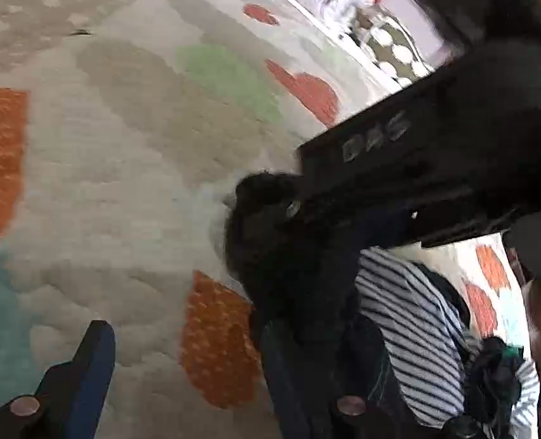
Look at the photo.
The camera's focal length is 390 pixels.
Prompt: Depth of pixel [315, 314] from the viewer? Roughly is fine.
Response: approximately 15 cm

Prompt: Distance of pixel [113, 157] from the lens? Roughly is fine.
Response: approximately 17 cm

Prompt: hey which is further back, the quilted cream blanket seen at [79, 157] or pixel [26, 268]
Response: the quilted cream blanket seen at [79, 157]

